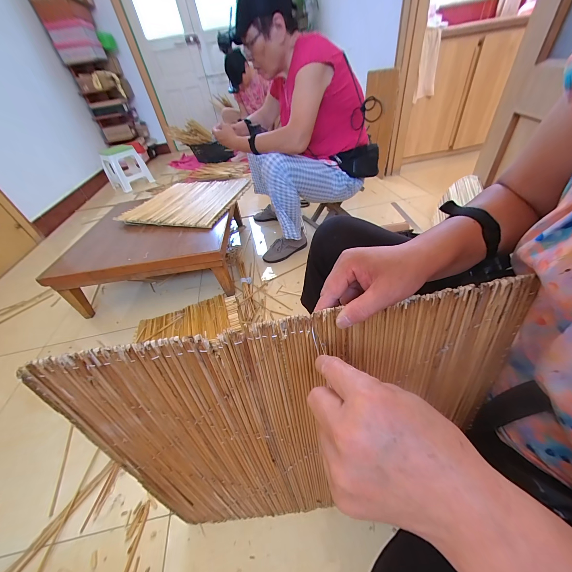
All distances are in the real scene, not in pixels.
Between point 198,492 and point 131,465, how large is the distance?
0.13 metres

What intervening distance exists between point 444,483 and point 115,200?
244.5 centimetres

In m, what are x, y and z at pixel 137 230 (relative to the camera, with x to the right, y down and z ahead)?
(-0.655, -0.247, 1.081)

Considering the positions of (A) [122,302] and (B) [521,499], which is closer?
(B) [521,499]

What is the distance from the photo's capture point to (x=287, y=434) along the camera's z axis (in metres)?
0.34

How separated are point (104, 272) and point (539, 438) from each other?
109.0 cm

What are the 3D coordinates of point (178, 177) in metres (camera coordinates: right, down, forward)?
(-1.006, -1.018, 2.282)

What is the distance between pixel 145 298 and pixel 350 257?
1058 mm

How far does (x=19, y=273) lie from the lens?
50.47 inches

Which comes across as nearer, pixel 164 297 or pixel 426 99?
pixel 164 297

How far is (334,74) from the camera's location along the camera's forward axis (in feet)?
2.77

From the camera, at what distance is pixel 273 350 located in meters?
0.26

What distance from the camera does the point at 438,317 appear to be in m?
0.25

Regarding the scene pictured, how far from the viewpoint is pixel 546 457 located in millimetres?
259

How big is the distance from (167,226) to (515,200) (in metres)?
1.06

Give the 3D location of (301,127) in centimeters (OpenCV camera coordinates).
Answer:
(5.7, -58.4, 89.8)

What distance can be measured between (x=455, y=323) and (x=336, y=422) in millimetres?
188

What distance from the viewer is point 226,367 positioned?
27.0cm

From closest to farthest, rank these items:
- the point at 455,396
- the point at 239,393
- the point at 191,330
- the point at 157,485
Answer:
the point at 239,393 → the point at 455,396 → the point at 157,485 → the point at 191,330

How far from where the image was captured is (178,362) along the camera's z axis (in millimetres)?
260

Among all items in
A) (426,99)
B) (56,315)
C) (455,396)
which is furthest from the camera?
(426,99)

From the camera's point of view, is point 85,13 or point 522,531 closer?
point 522,531

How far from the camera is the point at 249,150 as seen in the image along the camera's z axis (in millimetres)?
873
